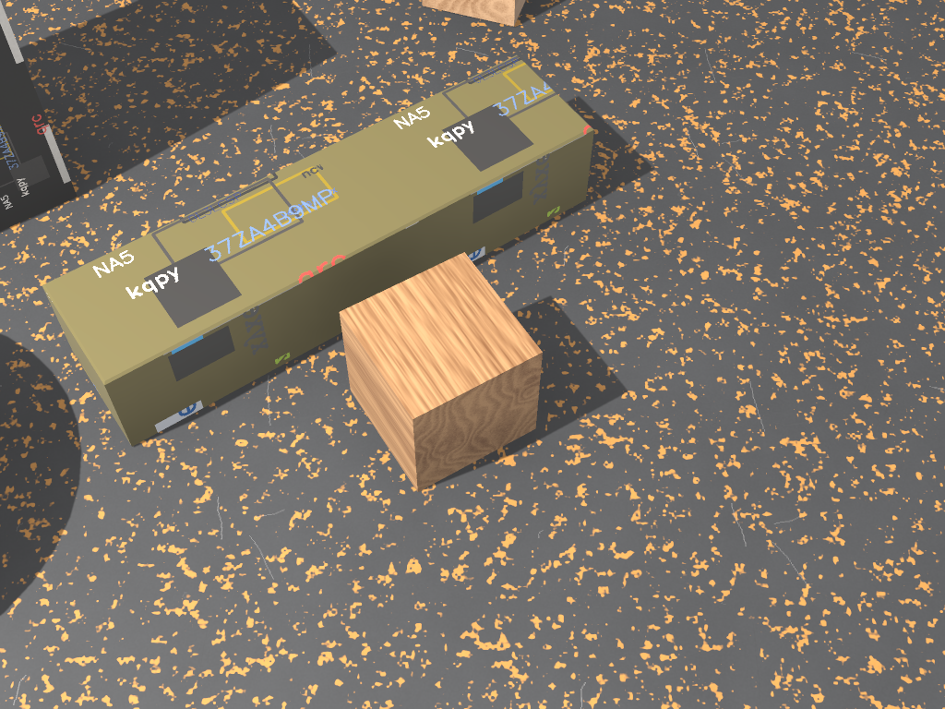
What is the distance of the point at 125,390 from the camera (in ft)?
1.25

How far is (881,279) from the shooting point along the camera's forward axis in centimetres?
44.7

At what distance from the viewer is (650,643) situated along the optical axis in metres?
0.37

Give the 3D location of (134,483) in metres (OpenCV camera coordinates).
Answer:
(-0.109, 0.042, 0.399)

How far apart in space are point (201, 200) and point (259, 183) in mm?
56

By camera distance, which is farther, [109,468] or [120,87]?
[120,87]

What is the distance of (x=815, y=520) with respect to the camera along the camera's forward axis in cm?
39.3

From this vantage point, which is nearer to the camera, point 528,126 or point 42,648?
point 42,648

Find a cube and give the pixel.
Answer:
(442, 369)

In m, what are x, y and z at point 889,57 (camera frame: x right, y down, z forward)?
(0.172, -0.123, 0.512)

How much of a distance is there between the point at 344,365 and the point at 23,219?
0.14m

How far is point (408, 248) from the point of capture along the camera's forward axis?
16.52 inches

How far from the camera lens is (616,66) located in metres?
0.51

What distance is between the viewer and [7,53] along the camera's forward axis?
40.5cm

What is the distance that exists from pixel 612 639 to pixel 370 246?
14.7 centimetres

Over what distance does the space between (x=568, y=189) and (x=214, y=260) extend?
134 mm

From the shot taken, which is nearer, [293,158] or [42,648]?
[42,648]

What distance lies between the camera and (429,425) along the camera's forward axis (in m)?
0.37
